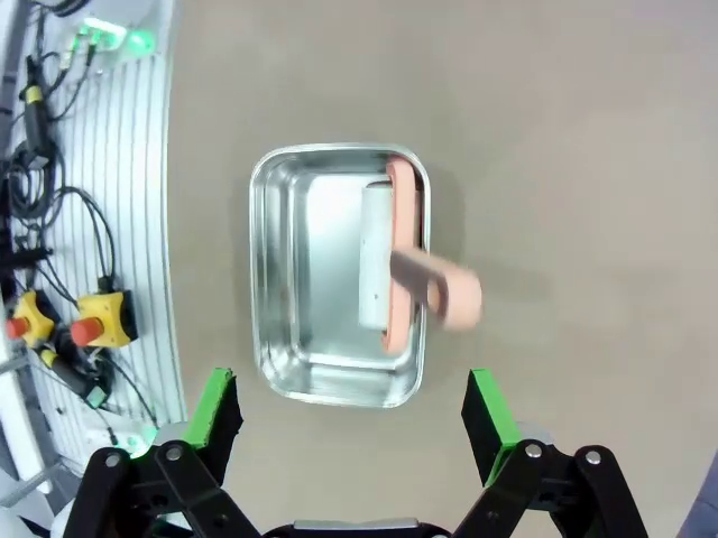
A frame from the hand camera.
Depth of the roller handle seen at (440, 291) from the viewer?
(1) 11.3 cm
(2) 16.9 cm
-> 2
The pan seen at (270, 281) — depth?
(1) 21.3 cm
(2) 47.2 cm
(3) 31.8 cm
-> 3
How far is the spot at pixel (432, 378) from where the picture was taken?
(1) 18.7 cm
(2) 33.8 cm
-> 2
